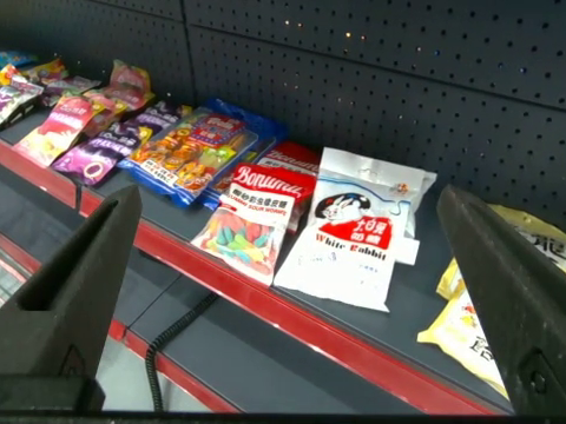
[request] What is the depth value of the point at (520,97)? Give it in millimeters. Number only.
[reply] 494
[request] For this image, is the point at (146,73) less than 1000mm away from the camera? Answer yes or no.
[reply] yes
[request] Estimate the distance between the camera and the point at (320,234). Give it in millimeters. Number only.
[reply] 504
